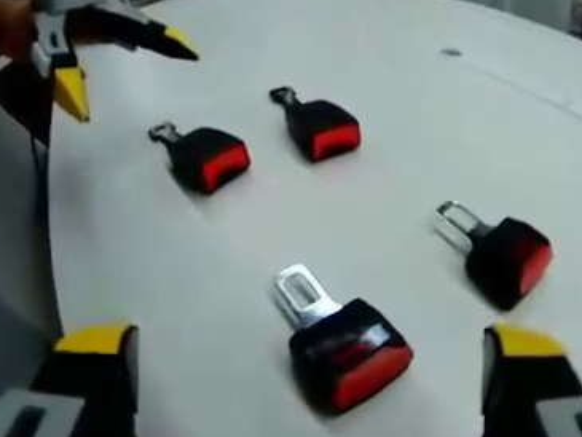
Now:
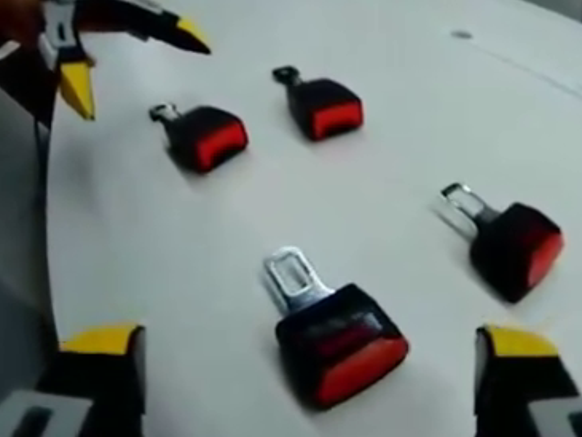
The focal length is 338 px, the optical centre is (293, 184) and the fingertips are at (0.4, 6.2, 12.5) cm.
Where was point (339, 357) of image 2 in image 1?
[350, 366]
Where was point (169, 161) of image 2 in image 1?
[173, 182]
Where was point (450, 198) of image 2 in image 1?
[445, 215]
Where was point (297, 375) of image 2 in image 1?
[309, 385]
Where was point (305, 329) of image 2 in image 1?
[317, 342]
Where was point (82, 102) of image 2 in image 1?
[76, 104]
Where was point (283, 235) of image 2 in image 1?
[286, 253]
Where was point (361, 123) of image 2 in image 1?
[358, 144]
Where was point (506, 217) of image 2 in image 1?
[498, 231]
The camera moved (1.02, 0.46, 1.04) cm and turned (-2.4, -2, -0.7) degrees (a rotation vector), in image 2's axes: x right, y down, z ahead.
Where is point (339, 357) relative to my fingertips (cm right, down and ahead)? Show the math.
Same point in image 1: (350, 366)
Lens distortion: too large to triangulate
Estimated depth ≈ 12.7 cm
Right of the camera ≈ 1.9 cm
Down from the camera ≈ 7.3 cm
From the fingertips = (right, down, depth) - fingertips = (1.9, 7.3, 12.7) - (0.4, 6.2, 12.5) = (1.5, 1.1, 0.2) cm
Between the fingers? maybe
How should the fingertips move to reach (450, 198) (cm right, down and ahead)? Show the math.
Same point in image 1: (445, 215)
Lens distortion: too large to triangulate
Estimated depth ≈ 20.6 cm
Right of the camera ≈ 10.4 cm
Down from the camera ≈ 1.0 cm
From the fingertips = (right, down, depth) - fingertips = (10.4, 1.0, 20.6) - (0.4, 6.2, 12.5) = (10.0, -5.2, 8.1) cm
Between the fingers? no
